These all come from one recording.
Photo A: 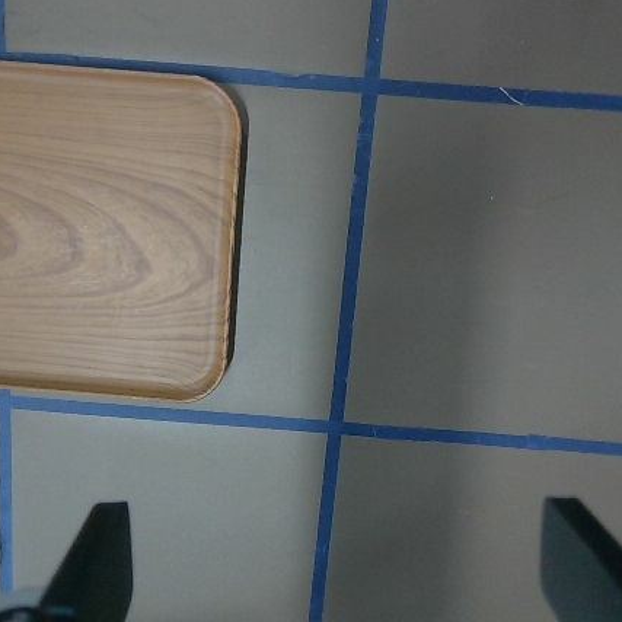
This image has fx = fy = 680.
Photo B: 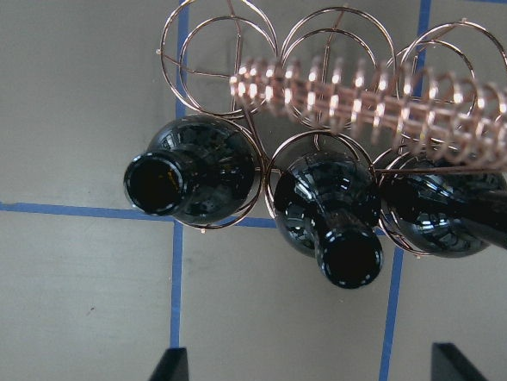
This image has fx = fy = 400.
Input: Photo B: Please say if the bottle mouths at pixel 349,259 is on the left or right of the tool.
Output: Right
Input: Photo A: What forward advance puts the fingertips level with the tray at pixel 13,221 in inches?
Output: About 12 inches
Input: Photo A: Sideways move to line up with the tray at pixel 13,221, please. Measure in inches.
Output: Left by 8 inches
